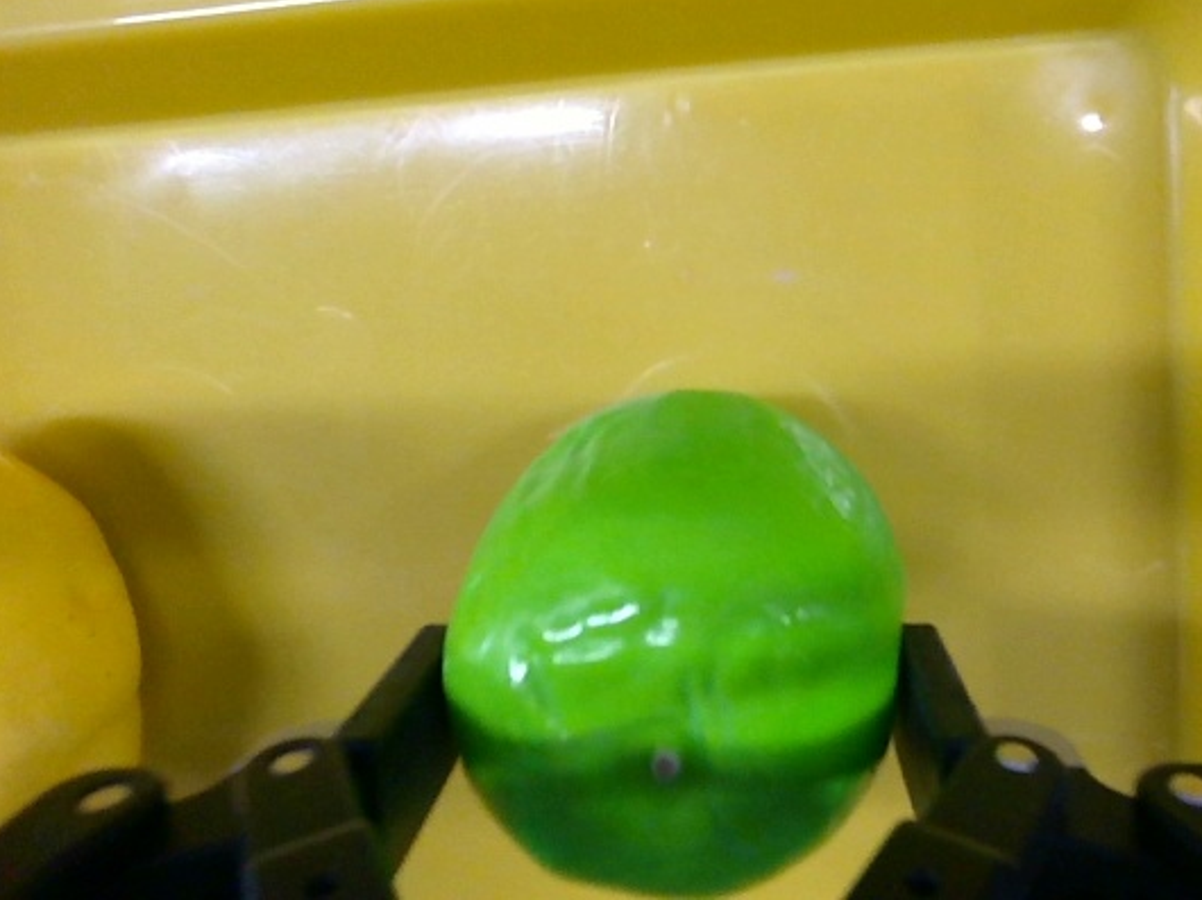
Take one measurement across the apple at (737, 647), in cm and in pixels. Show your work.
Physical span ≈ 6.8 cm
Opposite edges: (453, 620), (898, 663)
Apparent span = √((898 - 453)² + (663 - 620)²) = 447 px
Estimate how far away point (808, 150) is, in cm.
17.5
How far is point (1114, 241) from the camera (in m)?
0.173
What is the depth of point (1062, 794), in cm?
10.3
